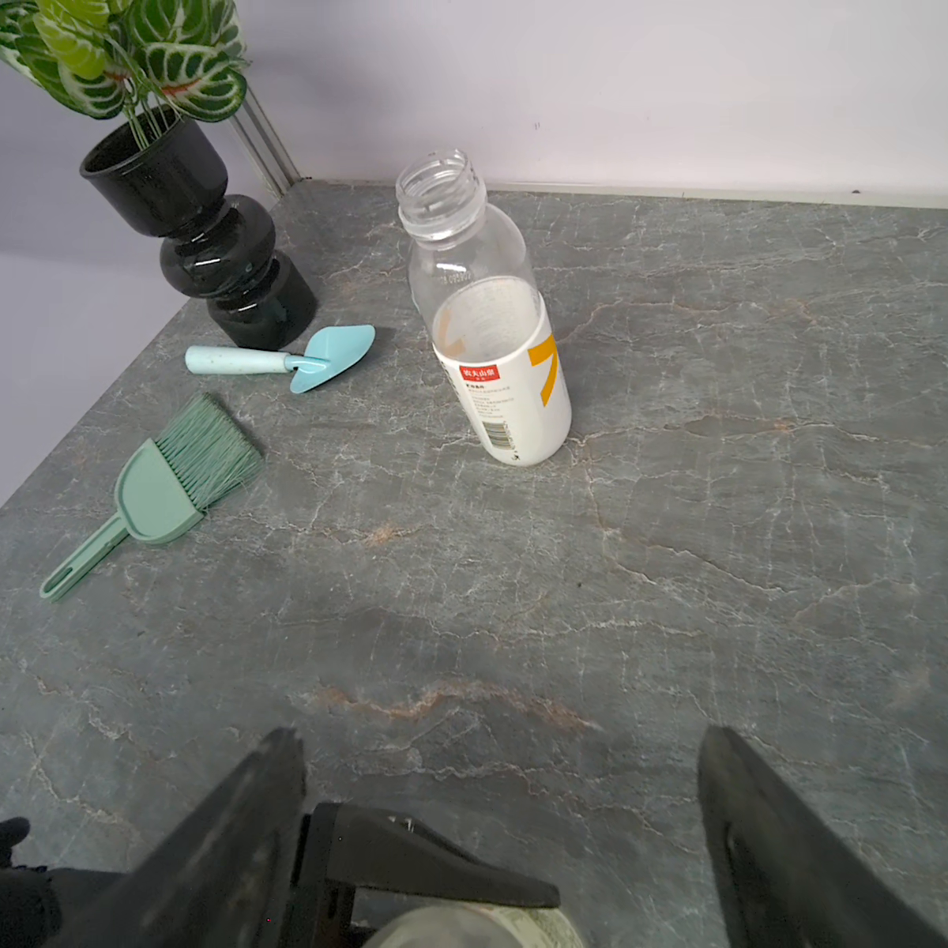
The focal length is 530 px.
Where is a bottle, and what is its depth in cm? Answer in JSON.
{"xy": [479, 301], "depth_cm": 26.5}
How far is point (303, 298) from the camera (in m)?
0.52
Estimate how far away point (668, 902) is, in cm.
23.0
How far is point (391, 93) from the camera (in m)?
0.55
